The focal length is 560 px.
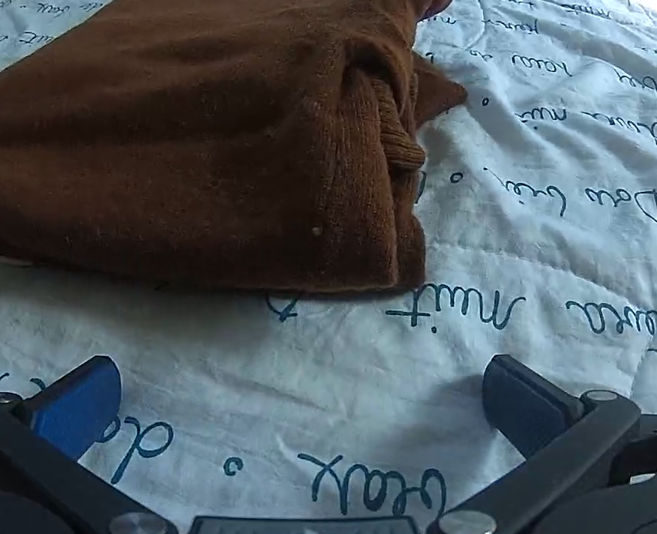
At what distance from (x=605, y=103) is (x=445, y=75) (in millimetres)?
89

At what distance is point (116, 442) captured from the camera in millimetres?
135

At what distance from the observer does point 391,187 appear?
16.2cm

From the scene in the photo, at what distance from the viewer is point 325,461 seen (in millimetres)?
134

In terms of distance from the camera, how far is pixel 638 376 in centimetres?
15.1

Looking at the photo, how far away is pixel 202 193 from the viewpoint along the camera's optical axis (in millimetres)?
164

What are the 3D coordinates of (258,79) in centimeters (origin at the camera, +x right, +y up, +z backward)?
(-2.4, 6.4, -18.4)

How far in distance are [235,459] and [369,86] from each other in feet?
0.39

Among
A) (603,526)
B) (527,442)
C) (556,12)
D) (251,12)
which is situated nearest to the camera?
(603,526)

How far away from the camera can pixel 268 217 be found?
15.2cm

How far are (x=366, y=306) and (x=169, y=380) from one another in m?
0.06

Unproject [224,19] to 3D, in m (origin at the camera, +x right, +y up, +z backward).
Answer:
(-0.051, 0.122, -0.256)

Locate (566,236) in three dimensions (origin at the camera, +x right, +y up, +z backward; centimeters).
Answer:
(8.8, 1.0, -19.4)

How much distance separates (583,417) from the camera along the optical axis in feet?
0.28

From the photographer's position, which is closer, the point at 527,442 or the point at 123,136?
the point at 527,442

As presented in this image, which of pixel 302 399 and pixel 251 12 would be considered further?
pixel 251 12

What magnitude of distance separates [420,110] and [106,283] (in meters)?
0.16

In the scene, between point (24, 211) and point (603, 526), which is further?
point (24, 211)

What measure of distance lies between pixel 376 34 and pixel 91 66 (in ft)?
0.38

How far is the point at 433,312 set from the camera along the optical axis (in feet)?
0.57

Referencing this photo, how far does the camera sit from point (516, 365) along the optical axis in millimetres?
128

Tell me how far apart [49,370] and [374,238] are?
0.339 ft

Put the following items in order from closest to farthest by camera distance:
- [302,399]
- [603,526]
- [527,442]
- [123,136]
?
[603,526]
[527,442]
[302,399]
[123,136]
